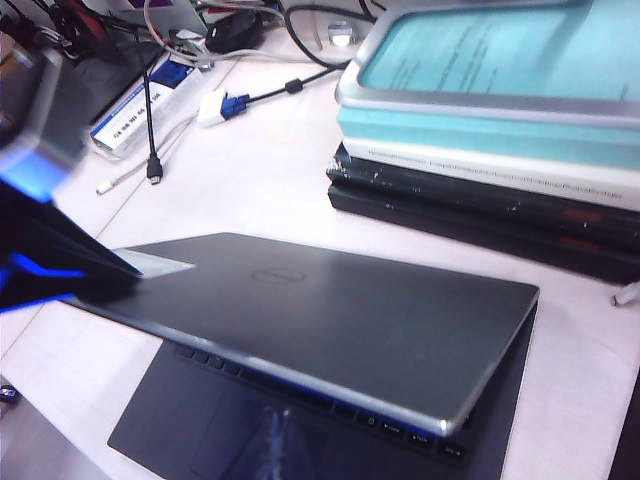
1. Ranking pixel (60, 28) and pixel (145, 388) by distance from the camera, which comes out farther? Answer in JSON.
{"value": "pixel (60, 28)"}
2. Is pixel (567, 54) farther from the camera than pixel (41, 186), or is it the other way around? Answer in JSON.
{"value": "pixel (567, 54)"}
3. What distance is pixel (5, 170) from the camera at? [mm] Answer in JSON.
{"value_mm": 170}
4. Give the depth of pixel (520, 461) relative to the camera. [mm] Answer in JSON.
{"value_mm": 301}
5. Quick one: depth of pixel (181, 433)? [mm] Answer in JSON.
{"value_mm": 392}
